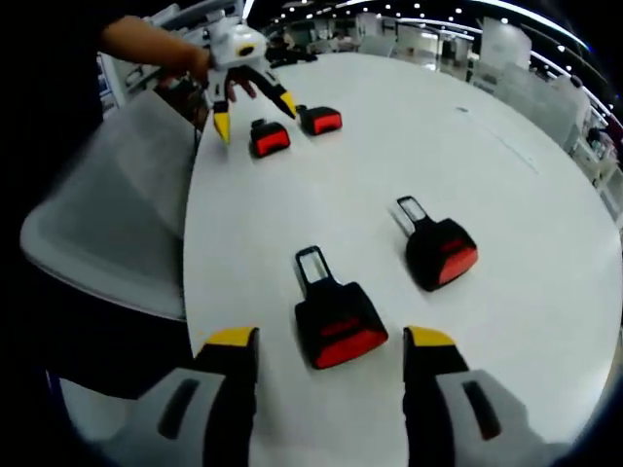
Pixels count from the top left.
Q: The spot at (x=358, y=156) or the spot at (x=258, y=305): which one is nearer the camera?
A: The spot at (x=258, y=305)
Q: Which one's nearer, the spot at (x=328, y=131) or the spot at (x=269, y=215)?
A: The spot at (x=269, y=215)
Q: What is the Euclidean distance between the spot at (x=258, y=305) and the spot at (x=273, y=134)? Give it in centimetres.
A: 21.2 centimeters
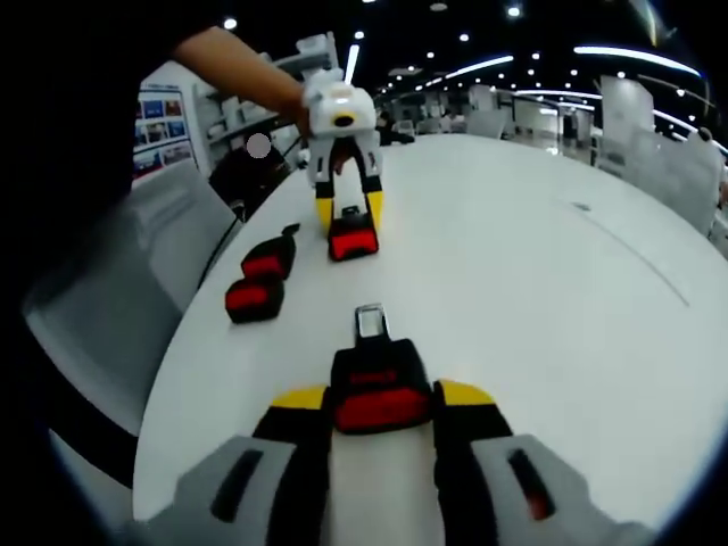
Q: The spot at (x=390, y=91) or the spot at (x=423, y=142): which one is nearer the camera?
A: The spot at (x=423, y=142)
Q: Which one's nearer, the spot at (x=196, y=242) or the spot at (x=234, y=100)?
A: The spot at (x=196, y=242)
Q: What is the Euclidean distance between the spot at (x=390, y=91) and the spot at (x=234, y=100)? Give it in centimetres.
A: 458.1 centimeters
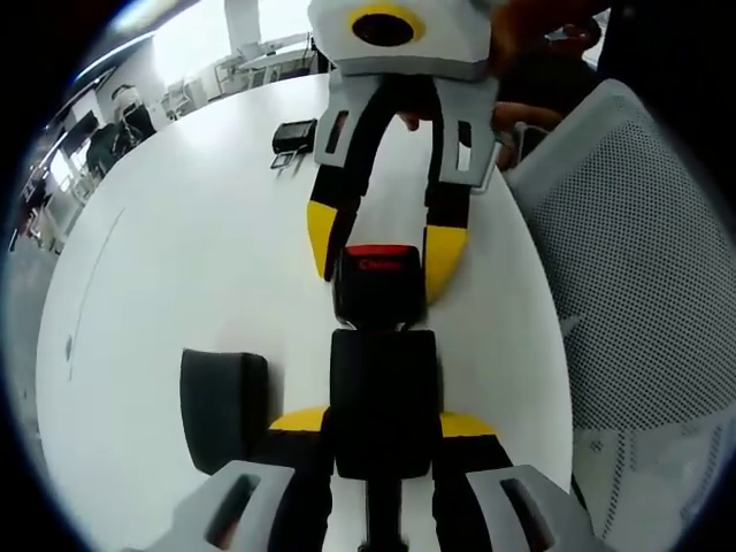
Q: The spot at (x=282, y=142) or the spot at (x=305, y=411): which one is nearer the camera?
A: The spot at (x=305, y=411)
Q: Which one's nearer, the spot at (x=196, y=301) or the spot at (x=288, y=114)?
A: The spot at (x=196, y=301)
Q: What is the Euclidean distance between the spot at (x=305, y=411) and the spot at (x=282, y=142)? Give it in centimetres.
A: 22.3 centimeters
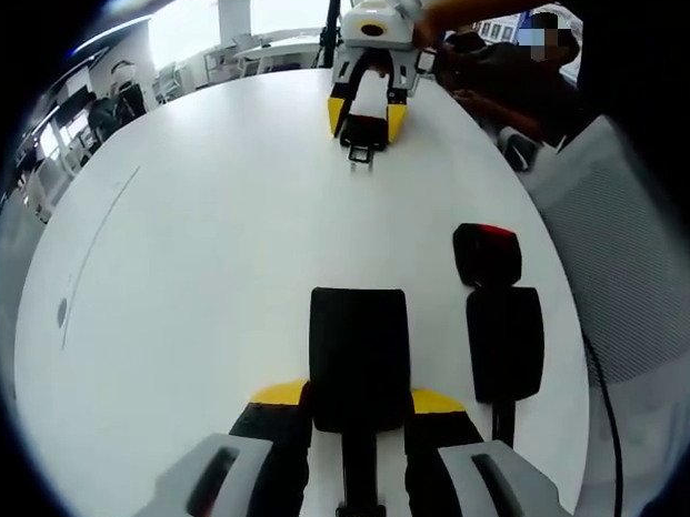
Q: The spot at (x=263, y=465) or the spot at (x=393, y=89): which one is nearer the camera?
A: The spot at (x=263, y=465)
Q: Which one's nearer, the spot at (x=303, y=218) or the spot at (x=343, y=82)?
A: The spot at (x=303, y=218)
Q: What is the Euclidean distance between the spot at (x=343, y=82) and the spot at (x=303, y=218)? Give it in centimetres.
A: 18.0 centimeters
